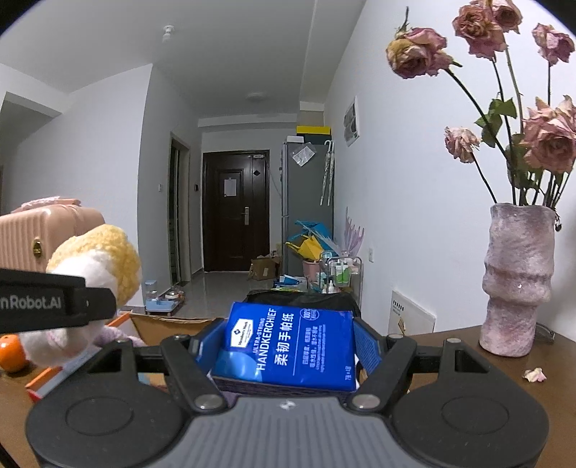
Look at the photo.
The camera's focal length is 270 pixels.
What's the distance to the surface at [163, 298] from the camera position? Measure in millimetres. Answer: It's roughly 2633 millimetres from the lens.
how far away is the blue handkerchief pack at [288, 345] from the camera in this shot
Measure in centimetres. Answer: It's roughly 12.3 centimetres from the lens.
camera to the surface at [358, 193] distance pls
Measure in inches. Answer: It's roughly 76.7 inches from the lens.
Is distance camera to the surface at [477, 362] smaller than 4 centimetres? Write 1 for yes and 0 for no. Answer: 0
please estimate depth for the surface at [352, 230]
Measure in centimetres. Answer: About 213.7 centimetres from the camera.
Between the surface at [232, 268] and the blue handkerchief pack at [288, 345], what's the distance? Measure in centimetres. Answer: Just about 469.0 centimetres.
